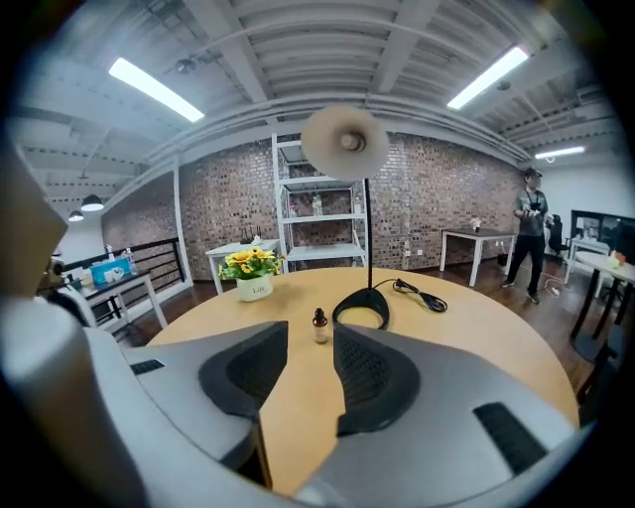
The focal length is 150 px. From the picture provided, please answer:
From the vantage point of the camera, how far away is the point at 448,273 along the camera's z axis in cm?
205.7

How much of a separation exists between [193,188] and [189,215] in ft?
1.76

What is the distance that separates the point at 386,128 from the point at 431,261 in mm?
2387

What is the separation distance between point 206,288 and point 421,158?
4417 mm

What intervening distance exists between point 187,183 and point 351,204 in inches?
120.50

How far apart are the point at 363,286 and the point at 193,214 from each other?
312.6cm

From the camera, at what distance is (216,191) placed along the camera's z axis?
2.24 metres

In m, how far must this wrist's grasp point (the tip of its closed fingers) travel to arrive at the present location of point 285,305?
0.39

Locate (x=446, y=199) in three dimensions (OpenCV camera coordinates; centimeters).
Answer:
(234.5, -84.7, 207.2)

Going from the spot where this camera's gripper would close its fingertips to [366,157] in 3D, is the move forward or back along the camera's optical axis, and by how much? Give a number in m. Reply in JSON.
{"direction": "forward", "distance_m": 0.134}

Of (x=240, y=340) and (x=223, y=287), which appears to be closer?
(x=240, y=340)

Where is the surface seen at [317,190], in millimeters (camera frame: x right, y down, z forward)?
(38, -850, 2159)

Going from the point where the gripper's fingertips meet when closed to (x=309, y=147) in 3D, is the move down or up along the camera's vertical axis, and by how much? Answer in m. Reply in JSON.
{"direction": "up", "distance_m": 0.227}

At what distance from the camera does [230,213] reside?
2.31 meters

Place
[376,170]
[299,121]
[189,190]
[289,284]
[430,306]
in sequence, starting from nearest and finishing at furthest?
[376,170] < [430,306] < [289,284] < [299,121] < [189,190]

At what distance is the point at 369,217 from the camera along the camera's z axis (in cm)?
39.9

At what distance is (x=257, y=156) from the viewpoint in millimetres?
2115

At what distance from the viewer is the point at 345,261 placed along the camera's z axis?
92.41 inches

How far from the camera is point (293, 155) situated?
70.51 inches

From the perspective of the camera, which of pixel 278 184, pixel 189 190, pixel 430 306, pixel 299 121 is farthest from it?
pixel 189 190

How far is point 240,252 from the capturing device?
0.50 m

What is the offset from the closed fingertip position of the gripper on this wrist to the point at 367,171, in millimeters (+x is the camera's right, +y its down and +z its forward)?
(110, -201, 155)

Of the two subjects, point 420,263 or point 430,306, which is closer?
point 430,306

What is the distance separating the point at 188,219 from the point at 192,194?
19.14 inches

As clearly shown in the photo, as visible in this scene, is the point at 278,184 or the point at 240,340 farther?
the point at 278,184

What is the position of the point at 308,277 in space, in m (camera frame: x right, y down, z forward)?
(-0.029, 0.135, 0.673)

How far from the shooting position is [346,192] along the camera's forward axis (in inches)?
84.46
